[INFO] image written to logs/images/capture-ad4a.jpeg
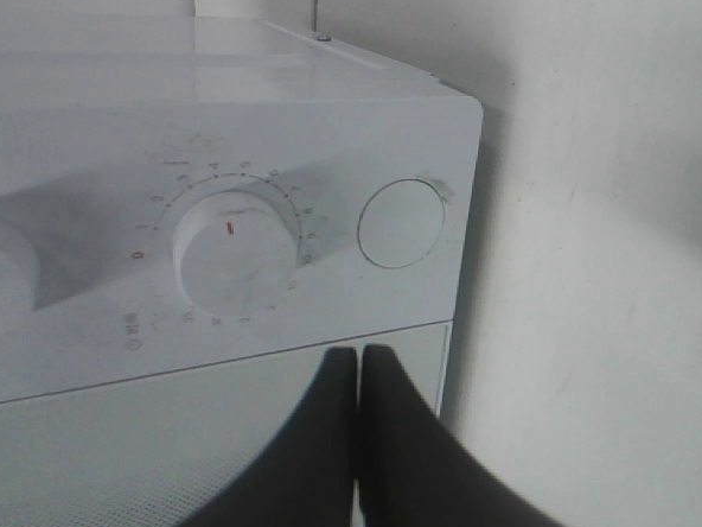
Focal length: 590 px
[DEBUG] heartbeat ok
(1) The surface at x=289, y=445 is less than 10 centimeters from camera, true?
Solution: Yep.
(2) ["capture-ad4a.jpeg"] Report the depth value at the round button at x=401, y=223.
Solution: 22 centimeters.
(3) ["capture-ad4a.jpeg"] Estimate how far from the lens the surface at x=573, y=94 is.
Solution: 19 centimeters.
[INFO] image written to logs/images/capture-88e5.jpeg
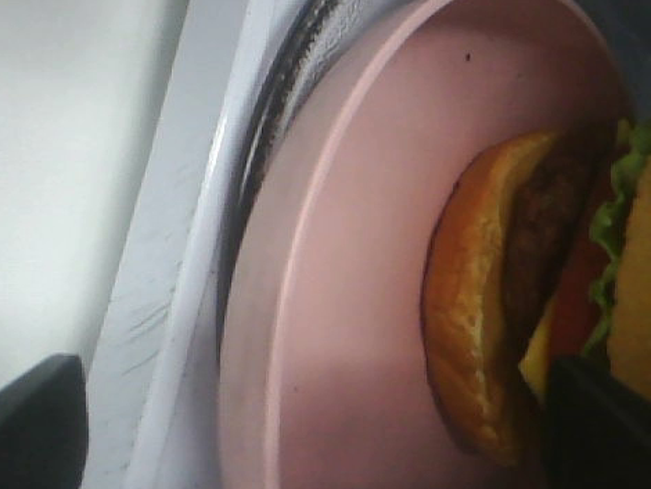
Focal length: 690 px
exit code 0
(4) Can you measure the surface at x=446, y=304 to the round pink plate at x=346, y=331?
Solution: 3 centimeters.
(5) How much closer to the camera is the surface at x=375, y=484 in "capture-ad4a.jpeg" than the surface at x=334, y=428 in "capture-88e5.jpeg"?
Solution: 11 centimeters.
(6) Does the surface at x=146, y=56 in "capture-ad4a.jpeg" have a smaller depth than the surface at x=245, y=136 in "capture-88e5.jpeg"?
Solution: Nope.
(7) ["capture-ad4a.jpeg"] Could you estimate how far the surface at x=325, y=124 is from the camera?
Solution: 19 centimeters.
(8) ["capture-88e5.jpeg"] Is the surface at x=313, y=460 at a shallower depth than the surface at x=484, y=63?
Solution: Yep.
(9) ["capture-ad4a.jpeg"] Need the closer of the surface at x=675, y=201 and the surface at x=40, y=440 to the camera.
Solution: The surface at x=675, y=201.
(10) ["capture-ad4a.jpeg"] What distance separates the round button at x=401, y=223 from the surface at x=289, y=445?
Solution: 14 centimeters.
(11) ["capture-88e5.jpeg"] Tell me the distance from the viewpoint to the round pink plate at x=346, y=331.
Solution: 20 centimeters.
